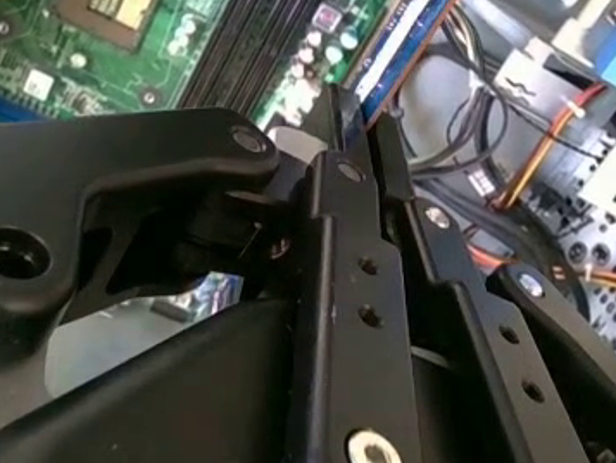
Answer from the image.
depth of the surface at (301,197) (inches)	4.5
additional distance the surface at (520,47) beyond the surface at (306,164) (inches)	6.5
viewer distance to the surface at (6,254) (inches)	2.9
